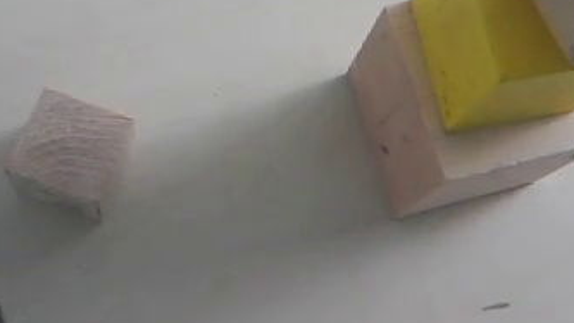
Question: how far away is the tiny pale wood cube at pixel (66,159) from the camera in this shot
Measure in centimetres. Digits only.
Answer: 34.4

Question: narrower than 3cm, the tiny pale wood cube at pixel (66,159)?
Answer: nope

